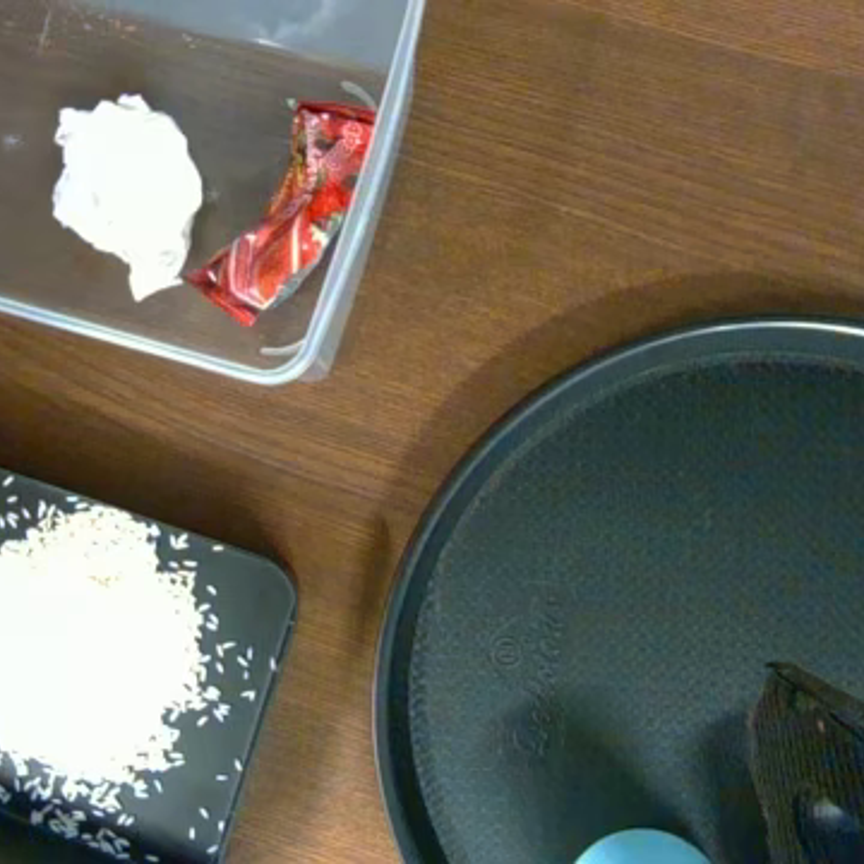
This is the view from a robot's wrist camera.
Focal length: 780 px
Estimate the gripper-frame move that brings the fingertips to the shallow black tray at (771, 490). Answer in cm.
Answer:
Shift 18.5 cm to the right, 11.1 cm down and 24.5 cm forward.
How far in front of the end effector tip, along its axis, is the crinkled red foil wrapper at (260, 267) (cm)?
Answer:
29.5 cm.
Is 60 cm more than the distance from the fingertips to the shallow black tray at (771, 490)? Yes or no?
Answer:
Yes.
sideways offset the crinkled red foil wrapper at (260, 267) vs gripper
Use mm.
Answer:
Roughly 55 mm to the left.
